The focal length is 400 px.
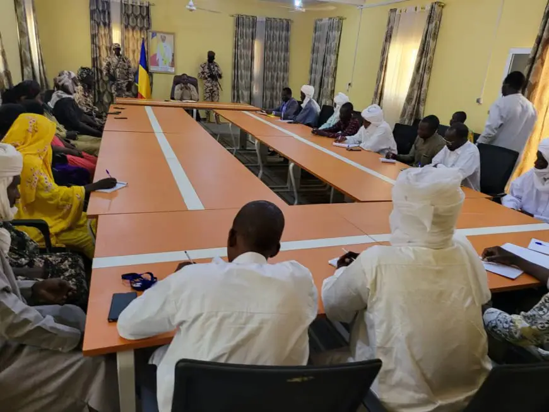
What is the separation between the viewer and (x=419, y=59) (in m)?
6.18

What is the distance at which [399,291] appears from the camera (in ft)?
3.78

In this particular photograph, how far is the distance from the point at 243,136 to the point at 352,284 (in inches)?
233

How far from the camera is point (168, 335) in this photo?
3.90ft

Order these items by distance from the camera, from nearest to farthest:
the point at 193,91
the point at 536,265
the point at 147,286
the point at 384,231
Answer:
the point at 147,286
the point at 536,265
the point at 384,231
the point at 193,91

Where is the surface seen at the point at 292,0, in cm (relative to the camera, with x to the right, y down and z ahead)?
(41, -471, 906)

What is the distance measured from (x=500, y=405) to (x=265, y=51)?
31.6ft

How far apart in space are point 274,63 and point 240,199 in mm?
8208

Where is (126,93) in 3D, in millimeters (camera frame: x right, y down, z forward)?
(-3245, -2463, 8680)

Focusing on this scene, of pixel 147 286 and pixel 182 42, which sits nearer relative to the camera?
pixel 147 286

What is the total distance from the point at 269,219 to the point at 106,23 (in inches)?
353

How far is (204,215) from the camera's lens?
2055mm

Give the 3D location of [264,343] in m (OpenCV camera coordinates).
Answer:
(-0.02, 0.35, 0.99)

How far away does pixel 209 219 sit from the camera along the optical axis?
6.61 feet

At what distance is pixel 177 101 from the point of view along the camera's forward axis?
7.20m

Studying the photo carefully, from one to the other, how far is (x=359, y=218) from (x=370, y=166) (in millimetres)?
1327

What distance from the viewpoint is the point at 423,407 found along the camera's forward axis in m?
1.16

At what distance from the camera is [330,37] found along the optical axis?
28.9 feet

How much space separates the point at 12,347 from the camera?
1.27m

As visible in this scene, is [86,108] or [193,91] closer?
[86,108]

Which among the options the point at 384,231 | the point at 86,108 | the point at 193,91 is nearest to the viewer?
the point at 384,231

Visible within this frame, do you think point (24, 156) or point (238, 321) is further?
point (24, 156)

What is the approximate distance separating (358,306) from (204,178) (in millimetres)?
1663
